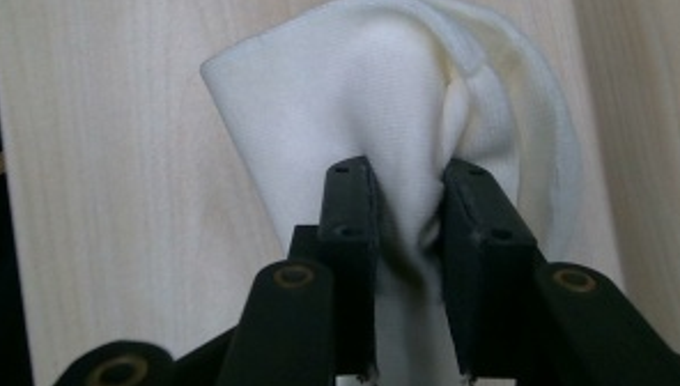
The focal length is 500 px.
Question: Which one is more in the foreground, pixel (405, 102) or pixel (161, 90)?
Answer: pixel (405, 102)

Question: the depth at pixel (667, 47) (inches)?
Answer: 6.4

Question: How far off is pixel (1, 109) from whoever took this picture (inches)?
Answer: 6.9

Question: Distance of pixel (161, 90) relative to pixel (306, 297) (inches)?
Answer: 5.1

